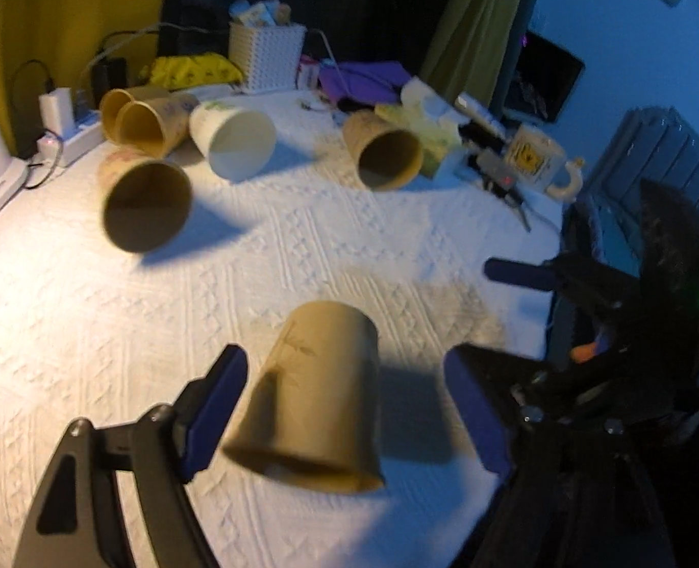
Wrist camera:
### What's the distance from my viewpoint to the white basket at (267, 57) (centimeters)?
36.6 cm

### What's the distance from my viewpoint to the surface at (382, 404) (centimeters)?
18.0 cm

### What's the distance from my viewpoint to the tan cup at (313, 399) (centimeters)?
10.6 cm

### What's the distance from my viewpoint to the surface at (589, 397) (centimeters)?
10.7 cm

### What's the distance from my viewpoint to the mug at (540, 159) (centimeters)?
39.3 cm

### What's the distance from my viewpoint to the surface at (610, 232) (centimeters)?
126.9 cm

### Of the surface at (201, 360) and the surface at (222, 76), which sits deeper in the scene?
the surface at (222, 76)

